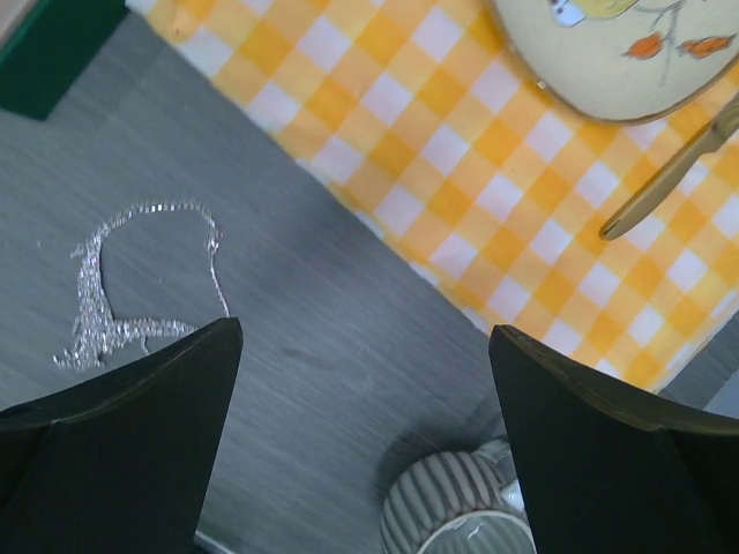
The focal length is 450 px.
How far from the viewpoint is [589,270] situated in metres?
0.326

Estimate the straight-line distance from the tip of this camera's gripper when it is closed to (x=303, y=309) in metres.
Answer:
0.166

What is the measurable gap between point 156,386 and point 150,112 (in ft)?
0.798

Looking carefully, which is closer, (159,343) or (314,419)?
(159,343)

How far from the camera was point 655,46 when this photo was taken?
0.986 feet

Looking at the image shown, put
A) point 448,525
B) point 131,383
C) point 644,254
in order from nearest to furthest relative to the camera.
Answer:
point 131,383
point 448,525
point 644,254

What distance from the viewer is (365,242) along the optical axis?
308mm

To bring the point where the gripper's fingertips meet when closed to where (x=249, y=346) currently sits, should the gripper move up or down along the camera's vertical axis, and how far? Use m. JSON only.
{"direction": "down", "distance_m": 0.030}

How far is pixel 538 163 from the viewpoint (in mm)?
309

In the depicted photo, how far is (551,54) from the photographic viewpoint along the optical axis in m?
0.291

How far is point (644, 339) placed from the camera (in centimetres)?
33.9

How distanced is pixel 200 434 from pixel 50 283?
0.783ft

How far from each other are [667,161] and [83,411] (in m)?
0.377

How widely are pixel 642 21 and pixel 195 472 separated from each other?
364 millimetres

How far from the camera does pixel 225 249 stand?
0.975 ft

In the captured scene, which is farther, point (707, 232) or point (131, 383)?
point (707, 232)

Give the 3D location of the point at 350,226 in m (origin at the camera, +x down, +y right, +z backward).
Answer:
(-0.033, -0.014, -0.305)

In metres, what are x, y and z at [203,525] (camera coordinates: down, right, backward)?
(0.181, -0.122, -0.325)

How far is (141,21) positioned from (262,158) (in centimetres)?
10.6

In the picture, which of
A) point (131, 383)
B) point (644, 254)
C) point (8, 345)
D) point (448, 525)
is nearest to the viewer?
point (131, 383)

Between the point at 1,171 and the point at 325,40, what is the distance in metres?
0.213

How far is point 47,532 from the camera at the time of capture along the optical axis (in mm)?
65

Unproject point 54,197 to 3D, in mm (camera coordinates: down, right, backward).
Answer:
(-49, -197, -279)

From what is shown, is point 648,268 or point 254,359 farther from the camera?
point 648,268

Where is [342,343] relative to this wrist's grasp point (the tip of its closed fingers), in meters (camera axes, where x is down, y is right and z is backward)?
(0.029, -0.017, -0.168)

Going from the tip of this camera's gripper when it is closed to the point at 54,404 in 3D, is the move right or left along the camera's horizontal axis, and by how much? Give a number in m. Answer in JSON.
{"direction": "left", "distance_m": 0.052}

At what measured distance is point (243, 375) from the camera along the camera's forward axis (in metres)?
0.312
